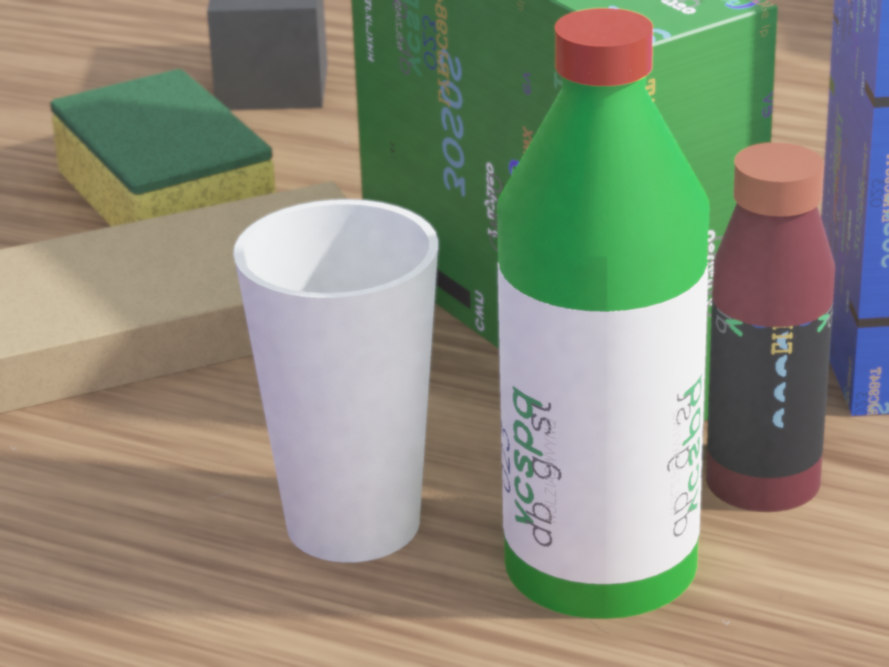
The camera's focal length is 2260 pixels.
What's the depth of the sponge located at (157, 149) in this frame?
1006 mm
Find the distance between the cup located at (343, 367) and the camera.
750 mm
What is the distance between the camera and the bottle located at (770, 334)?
780 mm
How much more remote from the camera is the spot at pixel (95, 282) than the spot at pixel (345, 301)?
193 mm
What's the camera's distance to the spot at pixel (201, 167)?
990 mm
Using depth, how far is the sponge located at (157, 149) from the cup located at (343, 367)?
289 mm
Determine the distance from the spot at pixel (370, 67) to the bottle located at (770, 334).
239 mm
